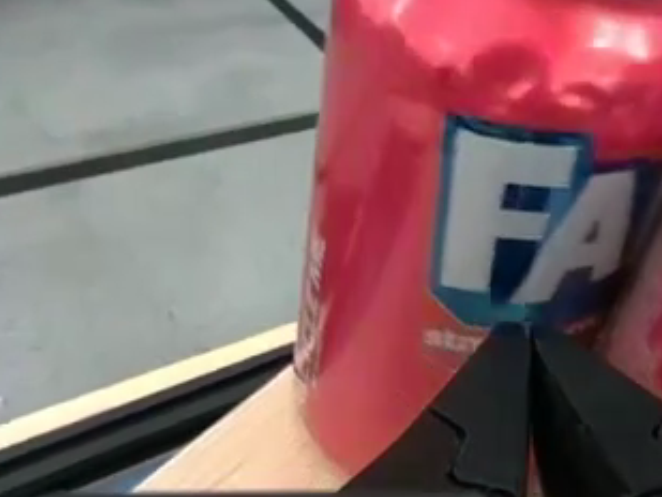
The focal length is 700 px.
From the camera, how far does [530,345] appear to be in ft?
0.305

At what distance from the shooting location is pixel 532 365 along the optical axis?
0.088 m

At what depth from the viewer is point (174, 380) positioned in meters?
0.339

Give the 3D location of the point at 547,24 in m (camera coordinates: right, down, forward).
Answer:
(0.028, -0.029, 0.085)

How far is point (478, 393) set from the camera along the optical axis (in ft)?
0.255

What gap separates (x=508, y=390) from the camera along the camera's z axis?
0.078 m

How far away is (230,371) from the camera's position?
34.3 centimetres

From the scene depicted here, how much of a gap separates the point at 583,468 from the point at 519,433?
1.0 centimetres

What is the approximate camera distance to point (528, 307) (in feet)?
0.355

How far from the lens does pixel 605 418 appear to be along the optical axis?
69mm

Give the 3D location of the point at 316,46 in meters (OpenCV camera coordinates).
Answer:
(-0.038, -0.629, 2.186)

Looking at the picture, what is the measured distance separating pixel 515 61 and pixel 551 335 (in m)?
0.039

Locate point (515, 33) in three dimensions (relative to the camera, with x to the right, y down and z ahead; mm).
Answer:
(24, -28, 86)

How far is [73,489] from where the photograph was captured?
0.310 metres
